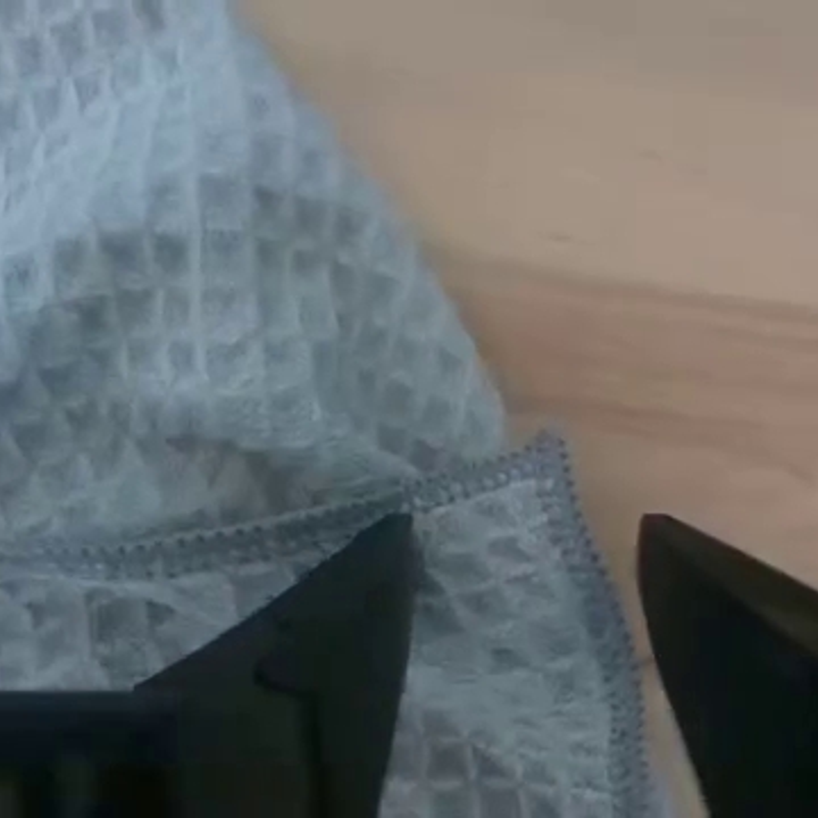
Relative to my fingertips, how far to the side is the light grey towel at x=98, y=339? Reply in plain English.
The TCP must translate sideways to align with the light grey towel at x=98, y=339, by 6.2cm to the left.

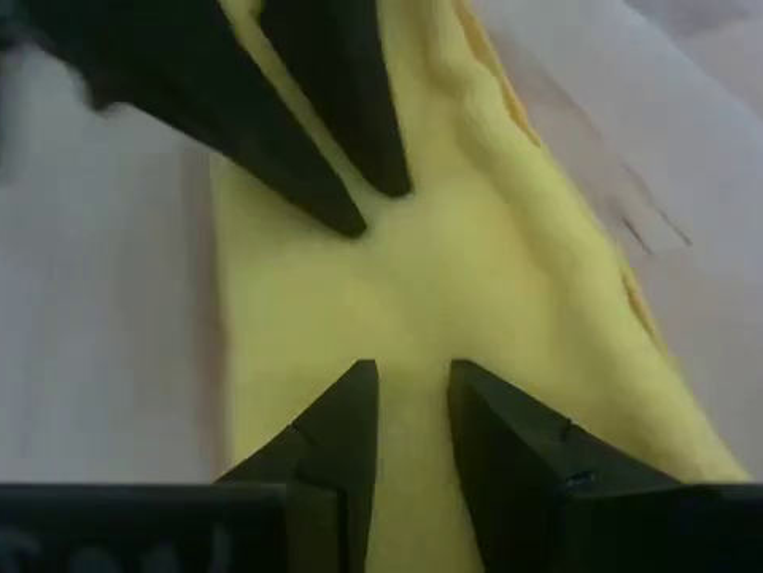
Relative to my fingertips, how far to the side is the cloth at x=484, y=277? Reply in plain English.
The TCP must translate sideways to align with the cloth at x=484, y=277, by 1.9cm to the right.

